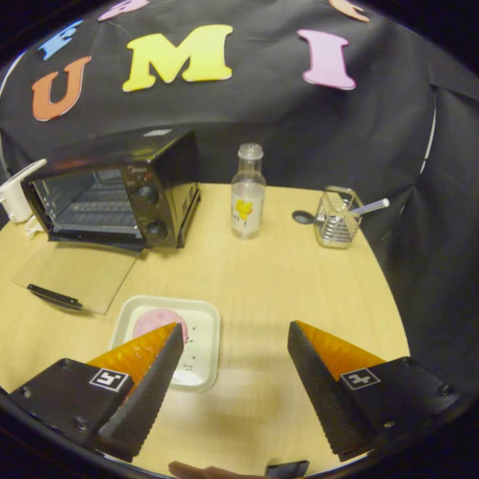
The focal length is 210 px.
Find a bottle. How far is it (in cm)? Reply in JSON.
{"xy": [247, 189], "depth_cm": 37.3}
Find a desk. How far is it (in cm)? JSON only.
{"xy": [271, 279], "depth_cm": 38.1}
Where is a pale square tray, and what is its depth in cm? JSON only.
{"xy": [204, 346], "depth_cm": 26.7}
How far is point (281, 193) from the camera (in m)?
0.609
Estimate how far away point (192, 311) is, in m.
0.314
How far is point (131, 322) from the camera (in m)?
0.280
